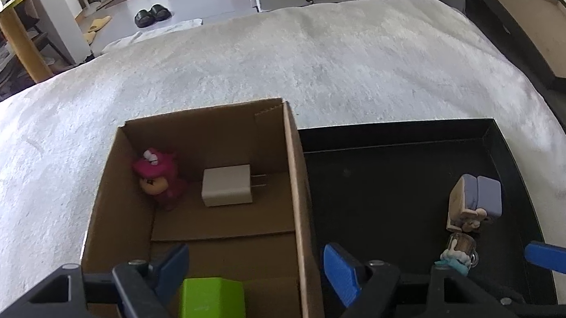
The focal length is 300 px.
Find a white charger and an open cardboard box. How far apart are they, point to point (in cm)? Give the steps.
White charger: pixel (227, 185), depth: about 28.3 cm
Open cardboard box: pixel (298, 189), depth: about 19.2 cm
Gap across the image: about 5.4 cm
Depth gap = 28.3 - 19.2 = 9.1 cm
Straight-line distance = sqrt(gap across the image^2 + depth gap^2) = sqrt(5.4^2 + 9.1^2) = 10.6 cm
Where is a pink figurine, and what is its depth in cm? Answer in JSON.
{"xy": [160, 181], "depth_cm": 26.4}
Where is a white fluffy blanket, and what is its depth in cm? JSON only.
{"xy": [302, 59], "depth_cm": 45.0}
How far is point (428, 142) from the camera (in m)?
0.303
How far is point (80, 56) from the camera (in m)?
1.520
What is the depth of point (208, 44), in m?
0.532
